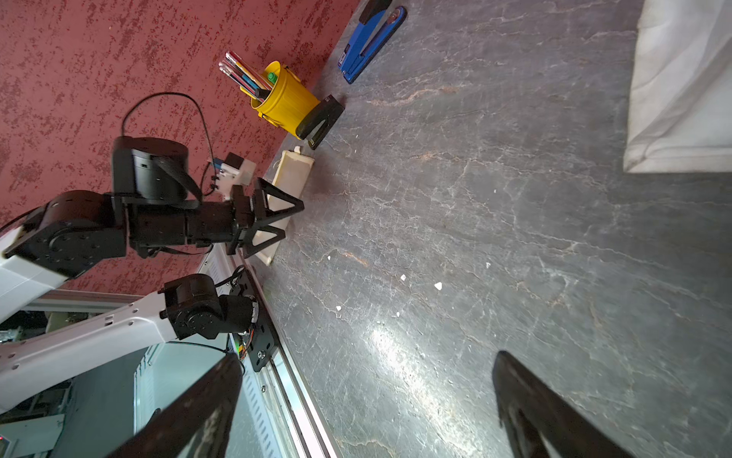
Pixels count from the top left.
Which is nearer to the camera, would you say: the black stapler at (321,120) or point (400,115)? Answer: Point (400,115)
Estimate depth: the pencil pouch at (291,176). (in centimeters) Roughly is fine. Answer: 52 centimeters
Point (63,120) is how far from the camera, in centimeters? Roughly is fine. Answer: 45 centimeters
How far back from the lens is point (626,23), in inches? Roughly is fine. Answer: 10 inches
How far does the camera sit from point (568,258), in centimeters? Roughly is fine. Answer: 24 centimeters
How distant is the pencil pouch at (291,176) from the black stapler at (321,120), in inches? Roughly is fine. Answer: 5 inches
